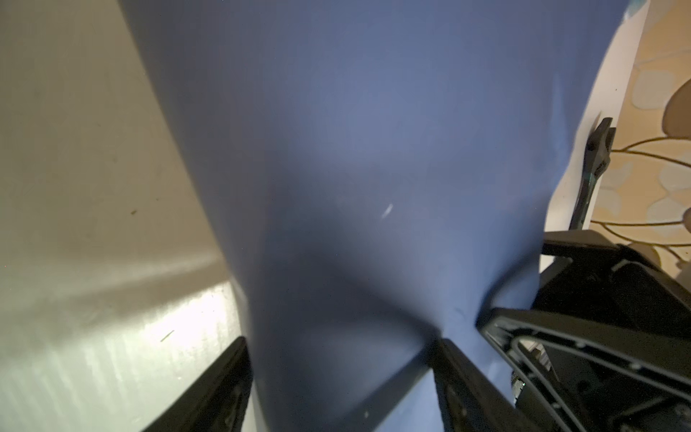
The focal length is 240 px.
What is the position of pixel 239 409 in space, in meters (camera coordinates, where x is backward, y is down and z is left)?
(-0.083, 0.063, 0.036)

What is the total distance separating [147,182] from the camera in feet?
0.304

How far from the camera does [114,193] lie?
0.088m

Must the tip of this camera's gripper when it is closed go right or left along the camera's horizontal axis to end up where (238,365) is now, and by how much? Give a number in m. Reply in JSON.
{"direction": "left", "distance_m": 0.035}

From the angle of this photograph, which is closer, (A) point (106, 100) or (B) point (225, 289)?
(A) point (106, 100)

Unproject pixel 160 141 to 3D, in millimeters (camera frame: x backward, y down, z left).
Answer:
(-92, -27, 71)

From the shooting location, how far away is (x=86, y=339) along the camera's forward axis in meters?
0.093

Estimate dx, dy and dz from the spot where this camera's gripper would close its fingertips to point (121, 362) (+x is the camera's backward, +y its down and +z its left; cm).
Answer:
(-0.7, 0.7, 9.4)

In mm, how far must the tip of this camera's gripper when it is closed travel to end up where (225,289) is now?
65

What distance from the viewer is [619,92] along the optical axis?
1.324 feet

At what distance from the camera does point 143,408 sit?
0.110 m

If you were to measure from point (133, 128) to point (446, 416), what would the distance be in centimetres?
14.7

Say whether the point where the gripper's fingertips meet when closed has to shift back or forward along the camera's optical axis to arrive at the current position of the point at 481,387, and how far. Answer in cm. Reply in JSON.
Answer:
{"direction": "back", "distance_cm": 2.7}

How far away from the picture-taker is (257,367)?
106 mm

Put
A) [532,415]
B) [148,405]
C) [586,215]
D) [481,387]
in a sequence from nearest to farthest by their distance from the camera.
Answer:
[481,387] → [148,405] → [532,415] → [586,215]

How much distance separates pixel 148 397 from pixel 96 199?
0.087 metres

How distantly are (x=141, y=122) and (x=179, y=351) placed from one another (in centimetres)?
9.6

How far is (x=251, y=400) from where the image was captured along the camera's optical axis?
106mm

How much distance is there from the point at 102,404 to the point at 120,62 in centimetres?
12.8

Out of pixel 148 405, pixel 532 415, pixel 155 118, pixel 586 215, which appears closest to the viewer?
pixel 155 118

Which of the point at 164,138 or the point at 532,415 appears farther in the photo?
the point at 532,415

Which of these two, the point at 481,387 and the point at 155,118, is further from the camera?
the point at 155,118

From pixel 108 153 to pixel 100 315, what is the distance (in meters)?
0.059

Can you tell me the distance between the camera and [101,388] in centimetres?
9.9

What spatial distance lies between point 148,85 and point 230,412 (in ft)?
0.362

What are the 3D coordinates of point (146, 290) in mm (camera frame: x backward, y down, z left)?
(-100, 30, 83)

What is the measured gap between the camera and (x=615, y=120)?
1.402 feet
